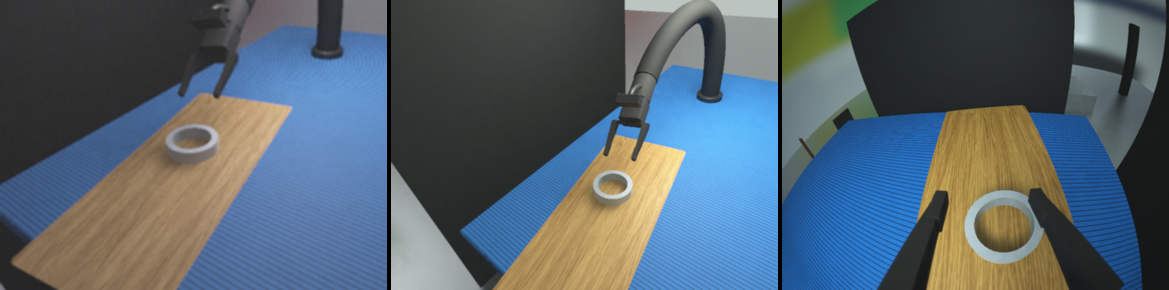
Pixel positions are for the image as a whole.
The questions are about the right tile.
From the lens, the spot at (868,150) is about 36 cm away.
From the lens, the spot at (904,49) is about 51 cm away.
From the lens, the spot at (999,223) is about 20 cm away.
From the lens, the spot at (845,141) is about 42 cm away.
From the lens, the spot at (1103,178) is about 22 cm away.
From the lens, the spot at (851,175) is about 29 cm away.
